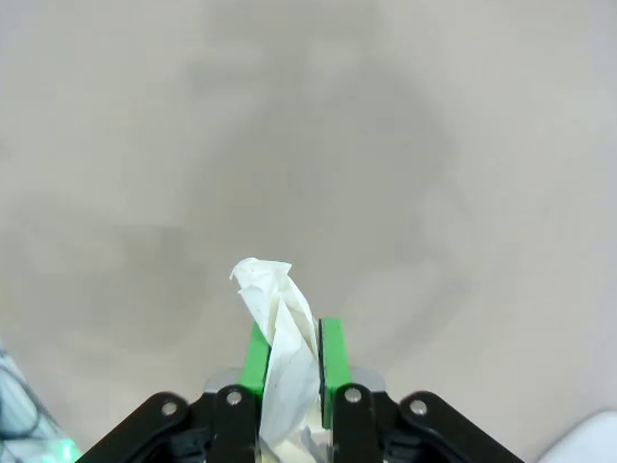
Distance of the crumpled paper at 280,313 from the lens in millimeters? Reply in plain English.

Measured from the camera, the crumpled paper at 280,313 is 126 mm away.

Depth reading at point 200,129 in millimeters? Reply in plain English.

Point 200,129 is at a depth of 185 mm.

What's the distance to point 222,454 from the camera position in millimeters? Reply in plain English.

The z-distance from the camera to point 222,454 is 79 mm.

From where this photo was taken, how far away is point 523,261 in millimeters? Reply in plain English.

In camera coordinates, point 523,261 has a depth of 225 mm.

